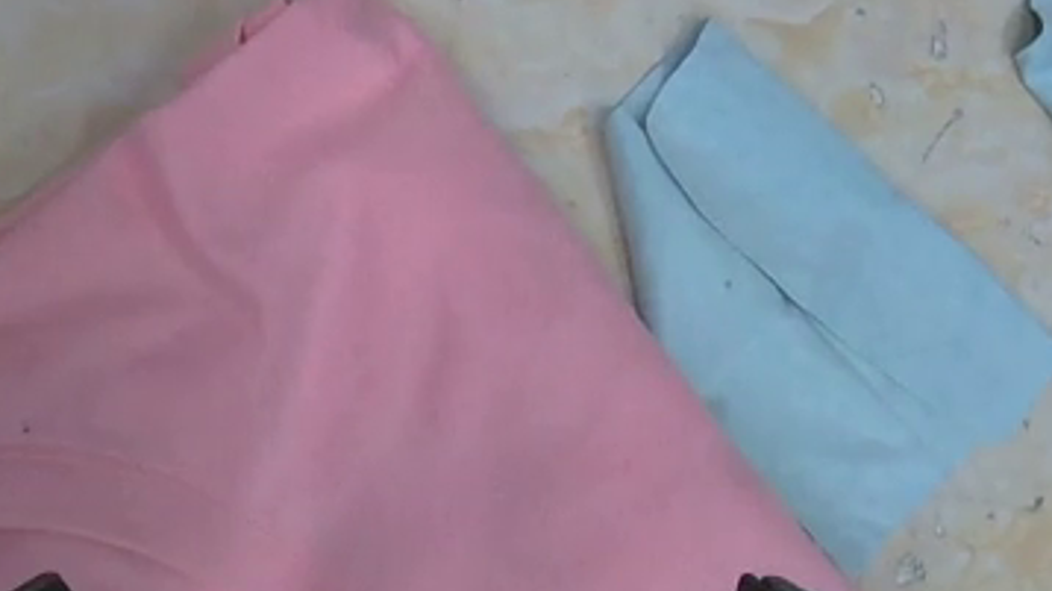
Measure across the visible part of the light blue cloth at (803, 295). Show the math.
Real size ≈ 13.4 cm
Opposite edges: (626, 99), (956, 463)
Apparent size = √((956 - 626)² + (463 - 99)²) = 491 px
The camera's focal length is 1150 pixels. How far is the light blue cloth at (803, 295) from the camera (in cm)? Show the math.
Distance from the camera = focal length × real size / apparent size = 1150 × 13.4 / 491 = 31.4 cm
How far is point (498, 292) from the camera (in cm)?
26.1
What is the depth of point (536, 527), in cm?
26.8
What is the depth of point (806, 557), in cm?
28.7
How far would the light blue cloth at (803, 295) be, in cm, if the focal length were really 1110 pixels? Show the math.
Distance from the camera = focal length × real size / apparent size = 1110 × 13.4 / 491 = 30.3 cm
